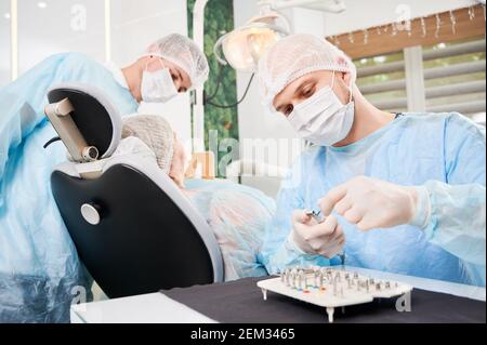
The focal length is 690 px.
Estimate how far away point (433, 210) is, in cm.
113.5
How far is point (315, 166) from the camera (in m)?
1.538
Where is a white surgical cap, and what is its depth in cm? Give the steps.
Location: (299, 63)
Endpoints: (259, 75), (341, 51)
Size in the image = √((341 - 259)² + (75 - 51)²) = 85 px
Real size ≈ 18.3 cm
Distance from the camera = focal length × real size / size in the image = 690 × 18.3 / 85 = 148.6 cm
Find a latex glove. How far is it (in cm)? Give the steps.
Location: (371, 203)
Endpoints: (319, 200), (417, 206)
Size in the image = √((417 - 319)² + (206 - 200)²) = 98 px
Real size ≈ 16.3 cm
Distance from the camera = focal length × real size / size in the image = 690 × 16.3 / 98 = 114.8 cm
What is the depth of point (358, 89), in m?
1.507
